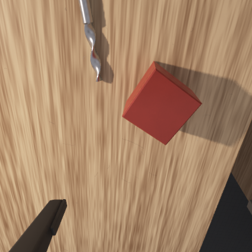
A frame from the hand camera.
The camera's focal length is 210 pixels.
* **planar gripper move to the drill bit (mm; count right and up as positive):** -52, 67
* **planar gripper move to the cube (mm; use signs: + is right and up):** 11, 13
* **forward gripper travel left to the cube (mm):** 103
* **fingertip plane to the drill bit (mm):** 148
